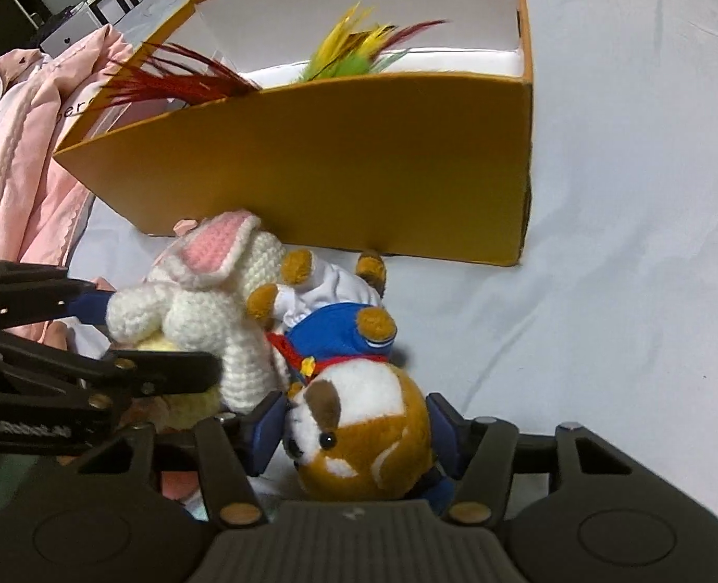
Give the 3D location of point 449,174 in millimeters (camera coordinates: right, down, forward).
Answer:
(35, -46, 146)

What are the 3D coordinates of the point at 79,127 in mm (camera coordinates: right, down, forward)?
(-208, -126, 218)

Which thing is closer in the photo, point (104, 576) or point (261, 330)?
point (104, 576)

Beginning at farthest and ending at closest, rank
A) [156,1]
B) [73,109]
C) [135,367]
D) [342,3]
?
[156,1] > [73,109] > [342,3] > [135,367]

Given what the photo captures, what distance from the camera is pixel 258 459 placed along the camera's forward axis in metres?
0.09

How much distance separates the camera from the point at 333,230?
21.1cm

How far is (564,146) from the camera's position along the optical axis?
0.720 ft

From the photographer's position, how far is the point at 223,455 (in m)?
0.07

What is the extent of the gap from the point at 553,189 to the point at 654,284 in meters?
0.08

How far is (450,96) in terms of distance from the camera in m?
0.11

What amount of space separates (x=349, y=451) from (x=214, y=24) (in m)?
0.40

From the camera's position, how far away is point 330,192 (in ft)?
0.59

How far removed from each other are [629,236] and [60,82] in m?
0.59

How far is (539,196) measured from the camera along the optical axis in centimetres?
20.7

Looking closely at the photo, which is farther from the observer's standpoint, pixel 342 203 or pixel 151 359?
pixel 342 203

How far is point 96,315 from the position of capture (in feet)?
0.46

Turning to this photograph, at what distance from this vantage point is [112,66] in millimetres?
395

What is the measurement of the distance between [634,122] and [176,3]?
40.94 inches

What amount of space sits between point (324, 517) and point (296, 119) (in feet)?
0.44

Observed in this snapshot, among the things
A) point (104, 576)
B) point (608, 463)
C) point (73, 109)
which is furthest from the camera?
point (73, 109)

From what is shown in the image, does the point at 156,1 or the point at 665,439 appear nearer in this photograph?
the point at 665,439

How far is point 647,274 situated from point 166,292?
0.751 feet

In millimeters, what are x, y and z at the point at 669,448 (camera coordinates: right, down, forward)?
(145, 71, 127)
